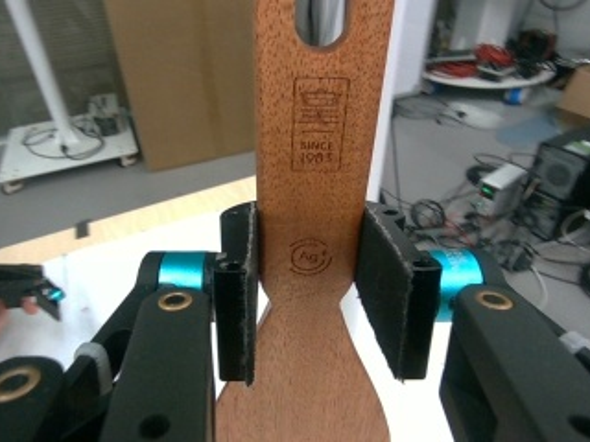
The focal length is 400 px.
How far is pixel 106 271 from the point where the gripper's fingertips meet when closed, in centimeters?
54.0

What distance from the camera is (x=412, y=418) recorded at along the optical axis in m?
0.39

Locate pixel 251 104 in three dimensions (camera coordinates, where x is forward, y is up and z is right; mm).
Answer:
(1997, 587, -219)

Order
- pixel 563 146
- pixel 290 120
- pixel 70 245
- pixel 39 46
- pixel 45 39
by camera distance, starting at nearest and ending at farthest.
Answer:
1. pixel 290 120
2. pixel 70 245
3. pixel 563 146
4. pixel 39 46
5. pixel 45 39

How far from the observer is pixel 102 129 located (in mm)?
2093

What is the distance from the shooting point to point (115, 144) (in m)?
2.03

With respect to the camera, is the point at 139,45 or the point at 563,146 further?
the point at 139,45

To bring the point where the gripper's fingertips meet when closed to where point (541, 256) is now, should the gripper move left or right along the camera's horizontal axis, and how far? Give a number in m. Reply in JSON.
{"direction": "right", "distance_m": 0.895}

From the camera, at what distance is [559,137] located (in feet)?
4.87

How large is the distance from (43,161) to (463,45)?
2669 mm

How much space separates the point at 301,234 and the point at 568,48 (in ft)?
11.42

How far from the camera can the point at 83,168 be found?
6.619 feet

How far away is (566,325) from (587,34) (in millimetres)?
2310

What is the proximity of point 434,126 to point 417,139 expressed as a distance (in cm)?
19.7

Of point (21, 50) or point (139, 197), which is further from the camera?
point (21, 50)

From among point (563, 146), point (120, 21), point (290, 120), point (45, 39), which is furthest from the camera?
point (45, 39)

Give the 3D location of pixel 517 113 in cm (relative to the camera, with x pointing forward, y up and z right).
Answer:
(250.6, 65.3, 133.8)

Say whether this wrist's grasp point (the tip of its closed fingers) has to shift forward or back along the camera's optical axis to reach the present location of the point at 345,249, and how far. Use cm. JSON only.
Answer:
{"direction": "back", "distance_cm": 1.9}

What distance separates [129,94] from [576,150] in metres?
1.76

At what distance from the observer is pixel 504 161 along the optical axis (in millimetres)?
2059

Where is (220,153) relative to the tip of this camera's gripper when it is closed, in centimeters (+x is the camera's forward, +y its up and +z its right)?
(198.0, 36.1, -39.6)

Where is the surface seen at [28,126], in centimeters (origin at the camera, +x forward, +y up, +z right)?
(222.2, 55.5, -155.5)

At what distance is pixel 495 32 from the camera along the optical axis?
266.0cm

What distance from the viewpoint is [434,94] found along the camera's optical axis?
2750mm

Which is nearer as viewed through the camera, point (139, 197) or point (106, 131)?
point (139, 197)

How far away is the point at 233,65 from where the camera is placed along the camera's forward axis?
73.08 inches

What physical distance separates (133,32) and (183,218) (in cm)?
130.7
